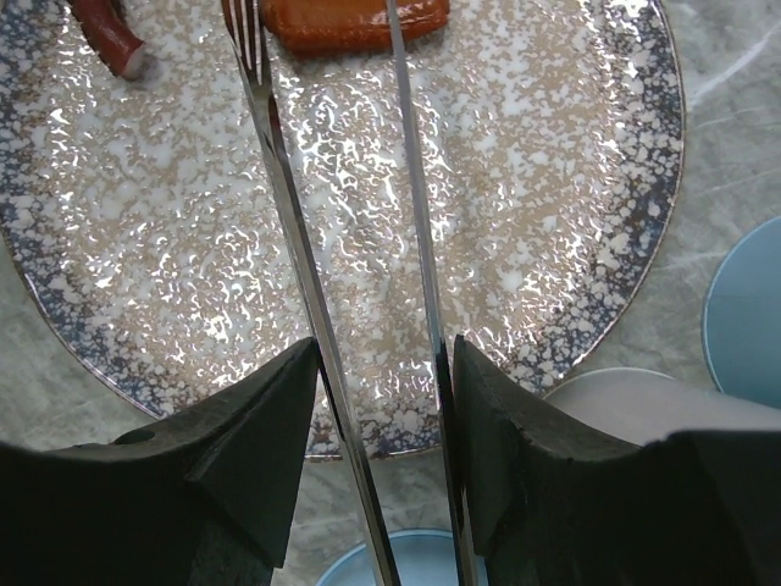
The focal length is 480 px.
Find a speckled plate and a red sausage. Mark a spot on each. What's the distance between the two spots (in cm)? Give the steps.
Speckled plate: pixel (139, 216), depth ≈ 20.0 cm
Red sausage: pixel (115, 43), depth ≈ 18.5 cm
Gap across the image ≈ 6.5 cm
Depth gap = 20.0 - 18.5 = 1.5 cm
Distance = √(gap across the image² + depth gap²) = √(6.5² + 1.5²) = 6.7 cm
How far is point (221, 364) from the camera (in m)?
0.198
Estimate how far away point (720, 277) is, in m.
0.205
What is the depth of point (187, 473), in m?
0.062
